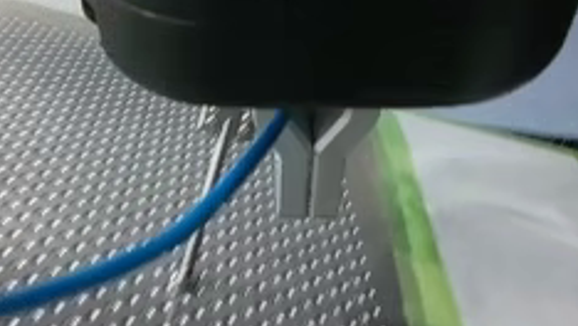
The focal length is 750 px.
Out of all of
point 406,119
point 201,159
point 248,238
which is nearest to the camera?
point 248,238

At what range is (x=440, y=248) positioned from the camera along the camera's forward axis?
0.617 m

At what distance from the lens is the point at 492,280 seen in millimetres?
600

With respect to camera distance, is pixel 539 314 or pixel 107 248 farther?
pixel 539 314

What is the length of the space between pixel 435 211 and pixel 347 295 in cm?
19.3

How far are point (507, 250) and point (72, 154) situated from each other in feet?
1.227

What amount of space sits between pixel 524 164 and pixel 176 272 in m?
0.514

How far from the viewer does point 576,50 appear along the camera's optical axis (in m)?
1.121

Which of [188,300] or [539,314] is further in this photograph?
[539,314]

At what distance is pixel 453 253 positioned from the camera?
61.6 centimetres

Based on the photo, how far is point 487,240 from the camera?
66.0 cm

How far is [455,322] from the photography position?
524 mm

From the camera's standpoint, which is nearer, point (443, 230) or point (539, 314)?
point (539, 314)

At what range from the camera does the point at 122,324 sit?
0.423 metres

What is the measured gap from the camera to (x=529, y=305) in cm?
58.4

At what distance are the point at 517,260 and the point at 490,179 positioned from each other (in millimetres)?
156

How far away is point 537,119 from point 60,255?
0.699 m

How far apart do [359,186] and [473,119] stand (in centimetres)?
33.7

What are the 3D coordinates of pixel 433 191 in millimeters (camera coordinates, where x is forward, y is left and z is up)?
(715, -136, -27)

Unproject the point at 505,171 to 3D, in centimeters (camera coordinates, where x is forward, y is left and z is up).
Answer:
(81.6, -23.1, -0.9)

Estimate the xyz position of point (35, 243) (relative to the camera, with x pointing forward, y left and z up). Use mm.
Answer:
(460, 157, -50)

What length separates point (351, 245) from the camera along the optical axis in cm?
57.3

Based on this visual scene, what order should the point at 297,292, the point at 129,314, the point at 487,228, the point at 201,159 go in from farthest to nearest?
the point at 487,228 → the point at 201,159 → the point at 297,292 → the point at 129,314
